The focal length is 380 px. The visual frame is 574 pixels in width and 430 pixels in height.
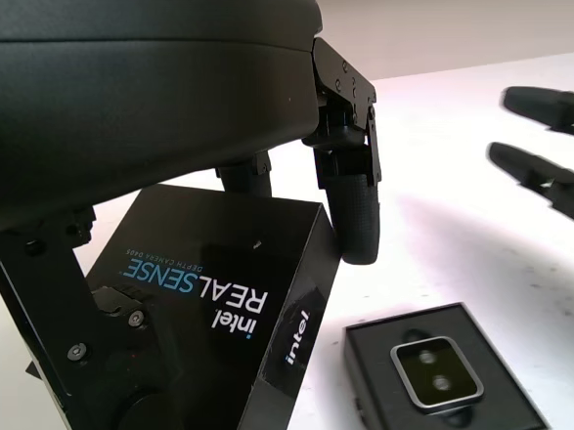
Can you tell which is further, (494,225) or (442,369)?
(494,225)

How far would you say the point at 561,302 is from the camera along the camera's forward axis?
31.3cm

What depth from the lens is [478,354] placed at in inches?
9.48

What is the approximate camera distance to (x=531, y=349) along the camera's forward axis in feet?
0.923

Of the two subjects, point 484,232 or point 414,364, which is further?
point 484,232

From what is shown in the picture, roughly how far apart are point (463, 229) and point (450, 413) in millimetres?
207

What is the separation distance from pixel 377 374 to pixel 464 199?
0.823 ft

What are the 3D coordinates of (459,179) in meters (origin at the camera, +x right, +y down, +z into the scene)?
(0.196, -0.041, 0.438)

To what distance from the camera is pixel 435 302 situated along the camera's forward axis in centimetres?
31.4

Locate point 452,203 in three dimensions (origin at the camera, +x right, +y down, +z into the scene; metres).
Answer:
(0.175, -0.012, 0.406)

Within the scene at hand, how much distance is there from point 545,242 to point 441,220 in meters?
0.095

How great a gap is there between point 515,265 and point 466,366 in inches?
5.98

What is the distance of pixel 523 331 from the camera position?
0.292 metres

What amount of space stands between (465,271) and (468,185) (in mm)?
133

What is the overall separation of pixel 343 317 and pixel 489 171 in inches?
10.77

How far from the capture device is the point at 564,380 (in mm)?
265

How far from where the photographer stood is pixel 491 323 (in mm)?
296

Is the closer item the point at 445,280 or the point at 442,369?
the point at 442,369

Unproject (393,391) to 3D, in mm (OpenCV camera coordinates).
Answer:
(63, 104, 226)

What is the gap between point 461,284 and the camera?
326 mm

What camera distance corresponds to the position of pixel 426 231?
37.7 centimetres
